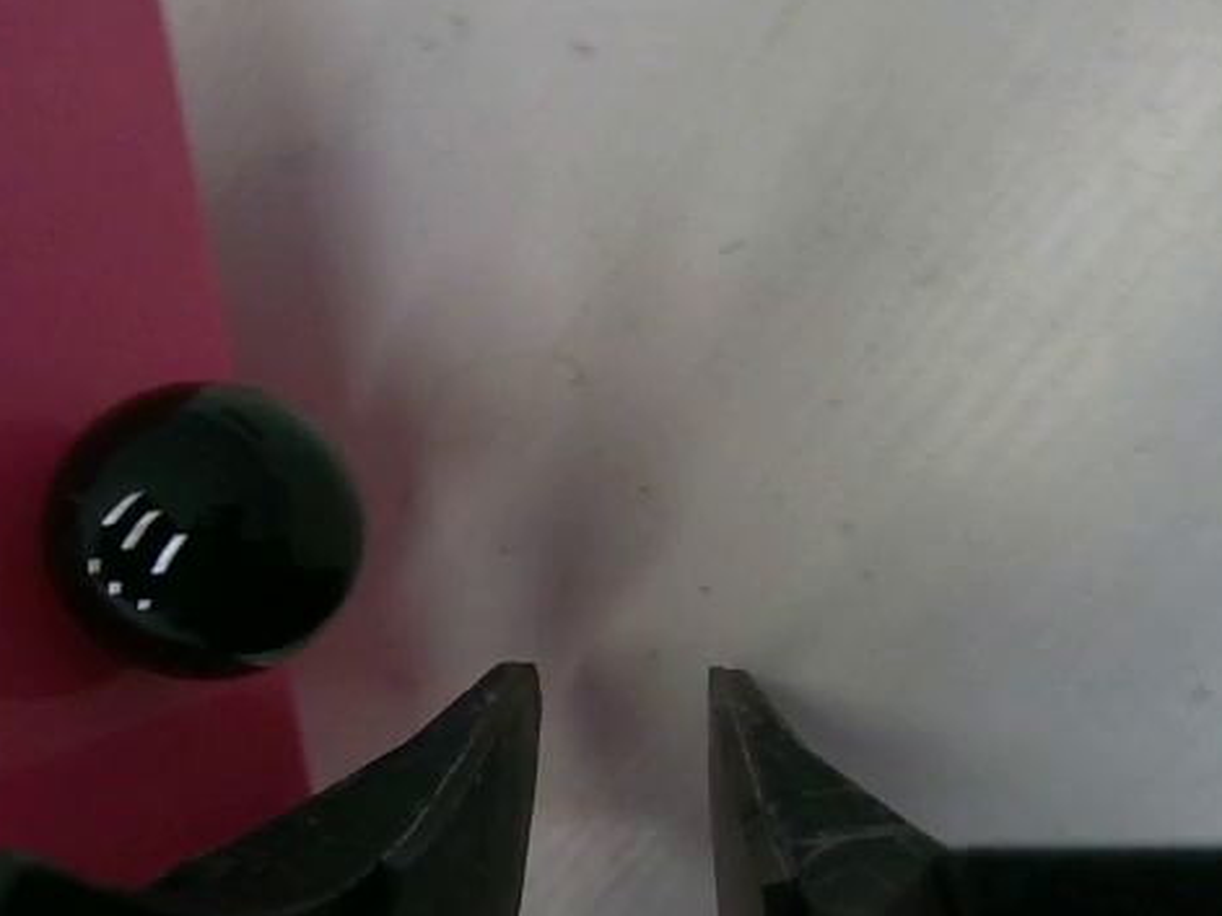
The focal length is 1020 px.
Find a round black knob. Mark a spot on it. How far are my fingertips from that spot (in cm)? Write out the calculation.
Where the fingertips would meet: at (620, 690), depth ≈ 14.9 cm
Round black knob: at (206, 528), depth ≈ 10.8 cm
Forward = object depth − fingertip depth = 10.8 − 14.9 = -4.1 cm
Right of the fingertips ≈ -4.2 cm
Down from the fingertips ≈ -2.2 cm
Total distance = √(forward² + right² + down²) = √((-4.1)² + (-4.2)² + (-2.2)²) = 6.3 cm
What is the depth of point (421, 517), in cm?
17.7
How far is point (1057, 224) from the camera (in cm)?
12.5
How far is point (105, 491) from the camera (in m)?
0.105
